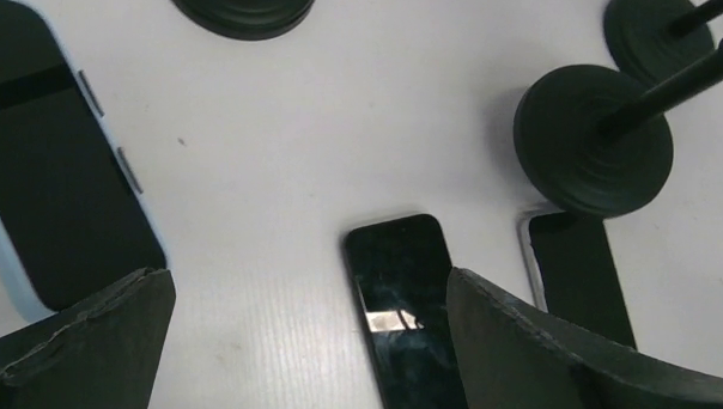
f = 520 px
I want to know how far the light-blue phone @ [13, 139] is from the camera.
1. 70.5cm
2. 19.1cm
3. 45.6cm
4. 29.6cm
2.
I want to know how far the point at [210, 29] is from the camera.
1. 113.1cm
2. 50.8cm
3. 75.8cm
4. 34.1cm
4.
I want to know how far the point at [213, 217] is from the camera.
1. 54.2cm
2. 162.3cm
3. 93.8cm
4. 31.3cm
4.
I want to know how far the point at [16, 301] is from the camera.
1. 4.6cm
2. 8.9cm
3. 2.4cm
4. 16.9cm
4.
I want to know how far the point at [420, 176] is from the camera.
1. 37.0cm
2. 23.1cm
1.
